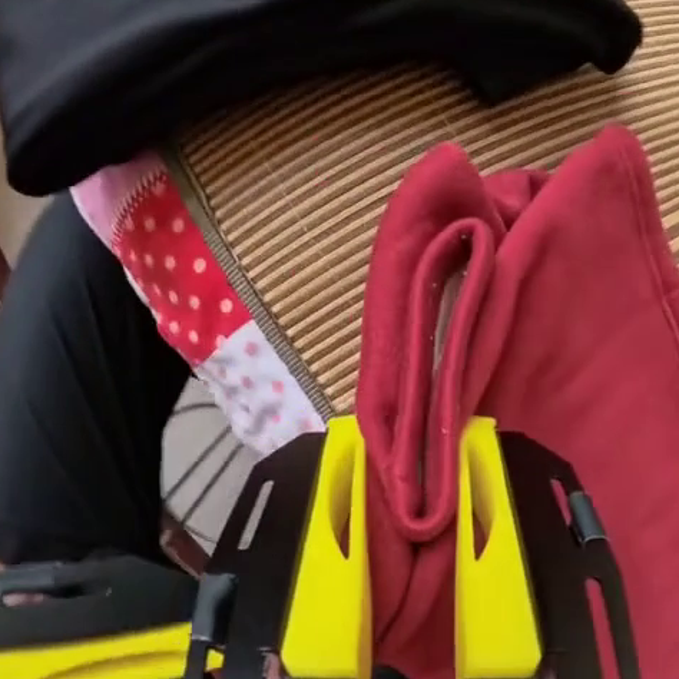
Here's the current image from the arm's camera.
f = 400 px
Compute the depth of pixel (128, 492) in camera coordinates.
1. 31.3 centimetres 2. 148.5 centimetres 3. 52.6 centimetres 4. 88.4 centimetres
1. 31.3 centimetres
Compute the depth of pixel (318, 411) in camera coordinates.
1. 13.7 centimetres 2. 20.2 centimetres
2. 20.2 centimetres
Compute the depth of pixel (50, 487) in camera coordinates.
1. 47.6 centimetres 2. 27.1 centimetres
2. 27.1 centimetres
Compute the depth of pixel (66, 519) in camera coordinates.
1. 14.0 centimetres 2. 27.7 centimetres
2. 27.7 centimetres
Compute the depth of pixel (676, 224) in camera coordinates.
1. 17.3 centimetres 2. 27.4 centimetres
1. 17.3 centimetres
Compute the depth of pixel (90, 510) in camera coordinates.
1. 29.1 centimetres 2. 60.6 centimetres
1. 29.1 centimetres
Estimate the distance from the camera to pixel (62, 504).
1. 56.4 centimetres 2. 27.5 centimetres
2. 27.5 centimetres
Give an estimate of the distance between pixel (318, 411) and pixel (50, 487).
1. 24.9 centimetres 2. 12.5 centimetres
1. 24.9 centimetres
